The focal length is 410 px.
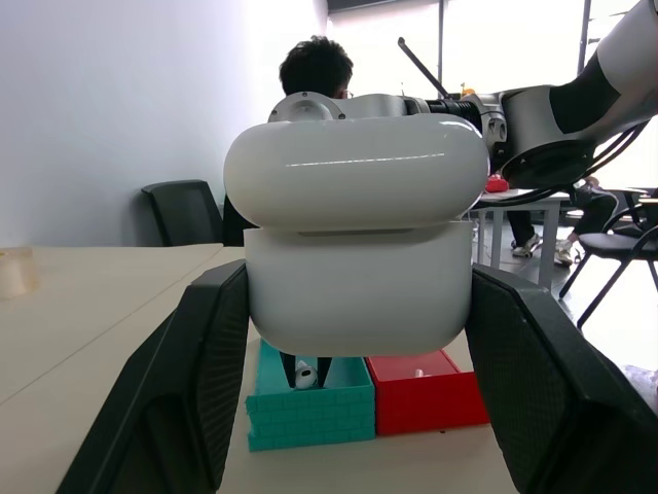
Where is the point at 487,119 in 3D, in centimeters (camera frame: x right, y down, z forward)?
(12.5, -10.2, 31.7)

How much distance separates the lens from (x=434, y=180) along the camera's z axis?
0.249 feet

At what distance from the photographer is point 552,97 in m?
0.31

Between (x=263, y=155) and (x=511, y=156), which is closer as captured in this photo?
(x=263, y=155)

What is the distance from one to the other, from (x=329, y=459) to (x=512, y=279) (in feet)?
0.60

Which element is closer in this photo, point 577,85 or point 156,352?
point 156,352

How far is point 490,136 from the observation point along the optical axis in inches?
12.74

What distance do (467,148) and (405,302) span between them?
0.03 m

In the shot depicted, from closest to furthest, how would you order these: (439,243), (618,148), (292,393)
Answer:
(439,243) → (292,393) → (618,148)

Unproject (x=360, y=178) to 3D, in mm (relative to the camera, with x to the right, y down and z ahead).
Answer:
(6, -13, 77)

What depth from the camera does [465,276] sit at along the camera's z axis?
88 millimetres

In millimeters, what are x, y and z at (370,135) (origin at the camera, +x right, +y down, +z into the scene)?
(8, -22, 80)

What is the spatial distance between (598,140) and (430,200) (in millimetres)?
308

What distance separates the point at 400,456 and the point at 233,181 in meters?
0.20

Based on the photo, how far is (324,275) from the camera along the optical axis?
0.09m

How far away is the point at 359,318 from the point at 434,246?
22mm

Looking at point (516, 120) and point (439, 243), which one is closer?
point (439, 243)

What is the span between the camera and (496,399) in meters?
0.08

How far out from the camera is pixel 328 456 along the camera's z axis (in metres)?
0.23

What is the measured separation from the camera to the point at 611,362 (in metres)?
0.06

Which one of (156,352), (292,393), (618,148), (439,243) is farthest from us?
(618,148)

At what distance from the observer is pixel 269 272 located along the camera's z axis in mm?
90

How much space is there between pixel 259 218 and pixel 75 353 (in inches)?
14.60
